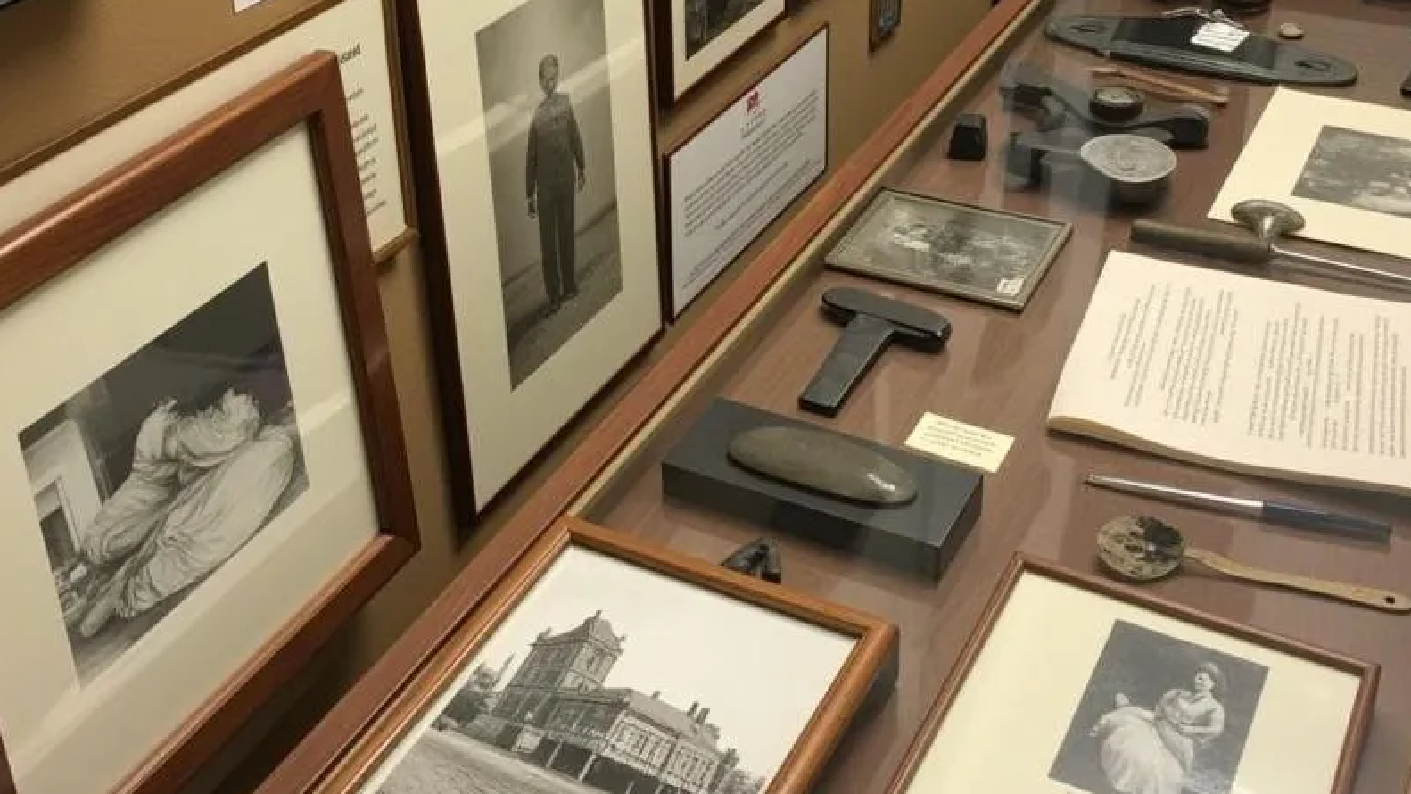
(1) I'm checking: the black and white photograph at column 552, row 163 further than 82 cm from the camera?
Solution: Yep.
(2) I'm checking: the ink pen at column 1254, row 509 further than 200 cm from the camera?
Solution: Nope.
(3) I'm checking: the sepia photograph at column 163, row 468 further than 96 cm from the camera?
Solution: Yep.
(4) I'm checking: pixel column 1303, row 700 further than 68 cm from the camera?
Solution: Yep.
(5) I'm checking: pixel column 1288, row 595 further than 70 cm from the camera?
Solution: Yep.
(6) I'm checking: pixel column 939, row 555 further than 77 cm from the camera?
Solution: Yep.
